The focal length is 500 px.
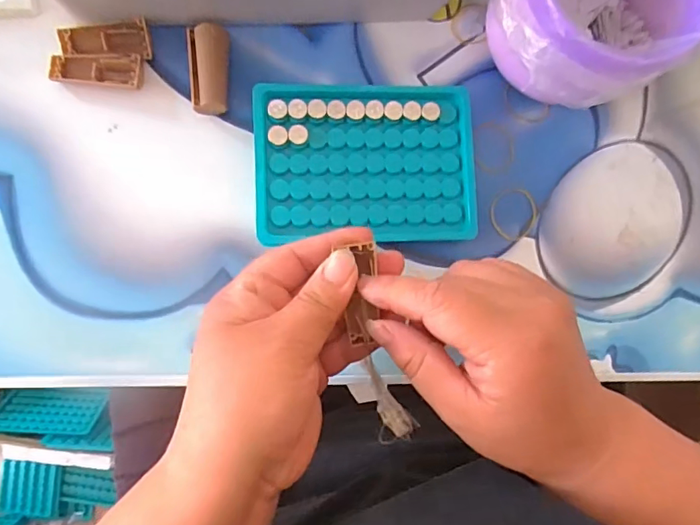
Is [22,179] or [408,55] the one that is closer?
[22,179]

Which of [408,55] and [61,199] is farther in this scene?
[408,55]

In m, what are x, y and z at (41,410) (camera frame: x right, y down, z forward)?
(-0.423, 0.204, 0.688)

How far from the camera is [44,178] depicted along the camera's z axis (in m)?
0.291

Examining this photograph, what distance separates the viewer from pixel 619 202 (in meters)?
0.343

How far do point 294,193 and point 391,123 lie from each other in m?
0.073

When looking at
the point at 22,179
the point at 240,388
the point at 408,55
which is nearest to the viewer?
the point at 240,388

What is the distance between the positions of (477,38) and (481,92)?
0.126 feet

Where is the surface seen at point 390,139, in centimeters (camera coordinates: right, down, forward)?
(2.5, -7.5, 30.6)

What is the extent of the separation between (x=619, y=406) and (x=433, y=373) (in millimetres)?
96

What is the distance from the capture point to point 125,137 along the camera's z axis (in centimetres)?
30.0

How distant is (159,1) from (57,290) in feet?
0.586

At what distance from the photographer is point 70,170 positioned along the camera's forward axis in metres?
0.294

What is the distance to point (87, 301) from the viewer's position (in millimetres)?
291

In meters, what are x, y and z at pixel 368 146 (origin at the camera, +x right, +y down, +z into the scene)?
(0.011, -0.071, 0.304)

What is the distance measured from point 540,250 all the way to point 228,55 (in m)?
0.232

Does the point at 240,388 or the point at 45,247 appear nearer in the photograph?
the point at 240,388

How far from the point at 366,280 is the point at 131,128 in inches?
6.96

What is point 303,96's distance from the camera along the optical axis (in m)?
0.295

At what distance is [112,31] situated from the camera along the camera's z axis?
290mm

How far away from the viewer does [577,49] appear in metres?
0.252

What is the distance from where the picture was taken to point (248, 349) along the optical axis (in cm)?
20.8

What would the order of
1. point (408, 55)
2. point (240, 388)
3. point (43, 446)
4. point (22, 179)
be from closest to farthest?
1. point (240, 388)
2. point (22, 179)
3. point (408, 55)
4. point (43, 446)
